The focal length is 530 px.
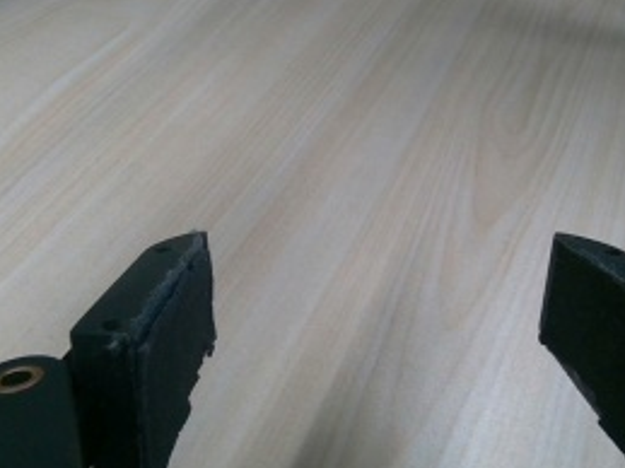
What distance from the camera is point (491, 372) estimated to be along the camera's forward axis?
153mm

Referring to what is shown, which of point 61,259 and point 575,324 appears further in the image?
point 61,259

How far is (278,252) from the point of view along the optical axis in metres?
0.167

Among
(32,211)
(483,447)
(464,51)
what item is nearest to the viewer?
(483,447)

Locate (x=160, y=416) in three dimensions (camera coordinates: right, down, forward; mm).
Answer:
(-22, 26, 75)

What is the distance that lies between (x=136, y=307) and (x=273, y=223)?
10.1cm

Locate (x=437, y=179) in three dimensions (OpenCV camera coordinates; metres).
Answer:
(0.046, -0.020, 0.191)

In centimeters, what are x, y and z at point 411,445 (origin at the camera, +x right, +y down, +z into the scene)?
(2.7, 5.7, 13.9)

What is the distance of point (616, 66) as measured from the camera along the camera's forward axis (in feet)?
0.803

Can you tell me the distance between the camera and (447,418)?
0.144 meters

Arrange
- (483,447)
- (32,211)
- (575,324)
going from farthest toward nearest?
1. (32,211)
2. (483,447)
3. (575,324)

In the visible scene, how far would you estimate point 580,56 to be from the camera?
24.5 cm

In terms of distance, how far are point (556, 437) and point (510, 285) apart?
4.8 centimetres

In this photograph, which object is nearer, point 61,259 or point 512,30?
point 61,259

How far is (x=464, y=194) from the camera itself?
0.620 feet

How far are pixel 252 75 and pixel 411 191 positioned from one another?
0.079 metres

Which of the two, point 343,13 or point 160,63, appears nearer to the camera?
point 160,63

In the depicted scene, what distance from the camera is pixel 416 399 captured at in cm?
14.6

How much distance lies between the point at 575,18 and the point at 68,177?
0.250 m

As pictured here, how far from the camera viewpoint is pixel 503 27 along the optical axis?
25.0 centimetres

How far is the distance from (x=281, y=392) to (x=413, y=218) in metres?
0.075

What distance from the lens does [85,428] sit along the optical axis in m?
0.068

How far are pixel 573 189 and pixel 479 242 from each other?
0.051m
